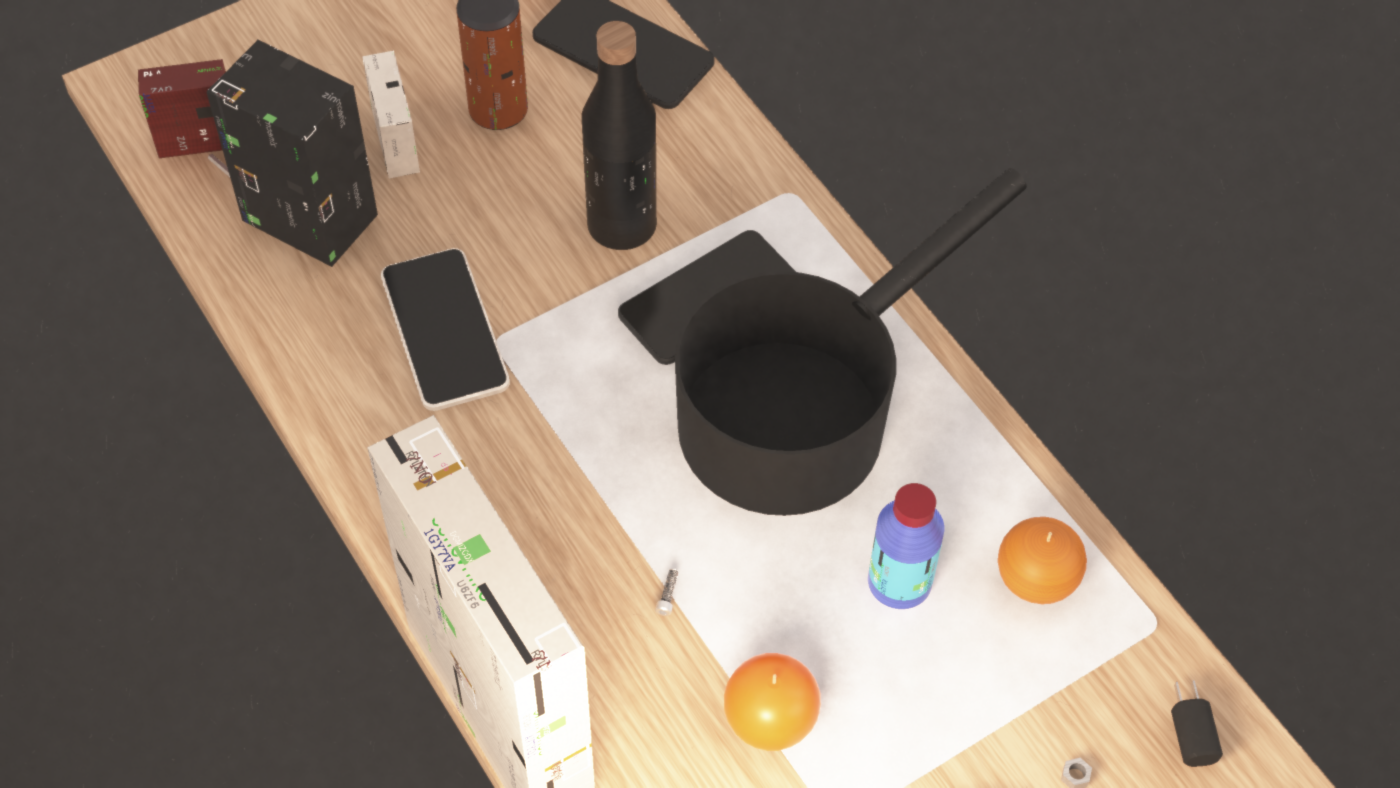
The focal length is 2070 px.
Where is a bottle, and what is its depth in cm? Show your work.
Position in the image: (906, 548)
Endpoints: (874, 539), (939, 552)
Span in the image = √((939 - 874)² + (552 - 539)²) = 66 px
Actual span ≈ 4.8 cm
Distance from the camera = focal length × actual span / span in the image = 2070 × 4.8 / 66 = 150.5 cm
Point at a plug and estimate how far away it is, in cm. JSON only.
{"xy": [1196, 730], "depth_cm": 149.4}
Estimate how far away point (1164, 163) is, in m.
3.012
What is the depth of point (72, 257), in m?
2.894
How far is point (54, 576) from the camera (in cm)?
261.5
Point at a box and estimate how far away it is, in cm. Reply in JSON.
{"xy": [483, 614], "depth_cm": 127.7}
